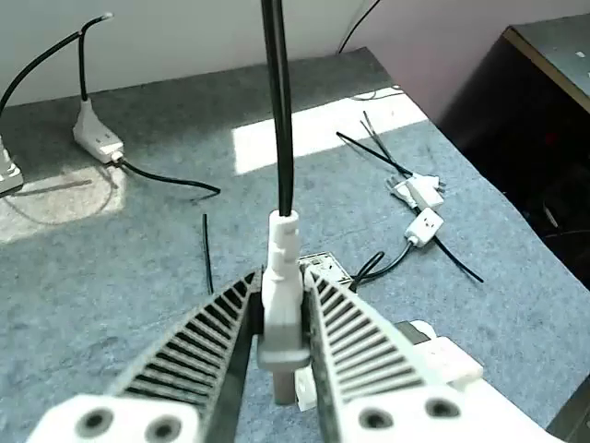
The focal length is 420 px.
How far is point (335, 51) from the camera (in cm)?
75.6
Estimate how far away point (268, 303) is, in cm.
12.7
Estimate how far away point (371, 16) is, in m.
0.737
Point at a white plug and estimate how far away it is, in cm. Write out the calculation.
Position in the image: (93, 136)
Opposite edges: (79, 144), (104, 126)
Size in pixels = √((104 − 79)² + (144 − 126)²) = 31 px
Physical size ≈ 3.5 cm
Distance = focal length × physical size ÷ size in pixels = 420 × 3.5 ÷ 31 = 47.4 cm
